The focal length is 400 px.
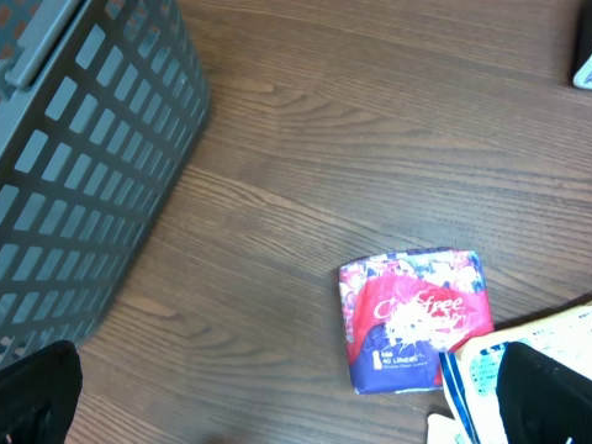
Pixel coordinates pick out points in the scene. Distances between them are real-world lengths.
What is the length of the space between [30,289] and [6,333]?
3.7cm

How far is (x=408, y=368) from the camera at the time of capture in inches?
13.93

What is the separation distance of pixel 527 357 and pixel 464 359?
29.6 cm

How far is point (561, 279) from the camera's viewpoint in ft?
1.33

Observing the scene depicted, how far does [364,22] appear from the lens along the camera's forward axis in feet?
1.56

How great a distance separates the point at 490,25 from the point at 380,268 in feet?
1.02

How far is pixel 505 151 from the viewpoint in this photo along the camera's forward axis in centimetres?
43.2

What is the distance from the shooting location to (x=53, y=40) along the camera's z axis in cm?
19.5

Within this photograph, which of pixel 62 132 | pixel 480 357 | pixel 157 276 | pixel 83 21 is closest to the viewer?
pixel 83 21

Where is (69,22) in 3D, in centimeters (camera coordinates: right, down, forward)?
(-11.8, -10.3, 20.3)

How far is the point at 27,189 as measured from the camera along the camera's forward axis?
0.24 meters

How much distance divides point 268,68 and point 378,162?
0.17 m

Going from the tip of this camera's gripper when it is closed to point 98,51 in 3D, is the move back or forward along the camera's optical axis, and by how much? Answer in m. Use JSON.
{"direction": "forward", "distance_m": 0.149}

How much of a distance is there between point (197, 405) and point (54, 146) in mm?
308

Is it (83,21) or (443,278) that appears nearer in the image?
(83,21)

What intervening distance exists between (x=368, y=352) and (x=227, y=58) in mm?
374

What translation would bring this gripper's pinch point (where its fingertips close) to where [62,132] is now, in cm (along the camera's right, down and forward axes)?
(-14.4, -9.1, 15.2)

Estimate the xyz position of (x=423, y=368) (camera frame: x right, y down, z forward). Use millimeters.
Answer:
(111, 128, 353)

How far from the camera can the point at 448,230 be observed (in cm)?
42.5

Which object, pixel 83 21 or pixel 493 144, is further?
pixel 493 144

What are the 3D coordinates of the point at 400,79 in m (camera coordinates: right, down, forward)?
(0.118, -0.162, 0.459)

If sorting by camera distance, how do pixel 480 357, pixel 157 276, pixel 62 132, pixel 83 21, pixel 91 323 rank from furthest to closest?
pixel 157 276 > pixel 91 323 > pixel 480 357 > pixel 62 132 > pixel 83 21

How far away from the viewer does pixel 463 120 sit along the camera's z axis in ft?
1.45

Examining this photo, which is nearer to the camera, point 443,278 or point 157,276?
point 443,278

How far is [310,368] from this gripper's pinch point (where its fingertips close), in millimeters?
346

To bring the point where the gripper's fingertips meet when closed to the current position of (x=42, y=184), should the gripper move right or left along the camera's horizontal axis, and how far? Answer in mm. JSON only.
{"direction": "left", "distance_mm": 159}

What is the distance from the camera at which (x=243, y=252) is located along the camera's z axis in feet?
1.47
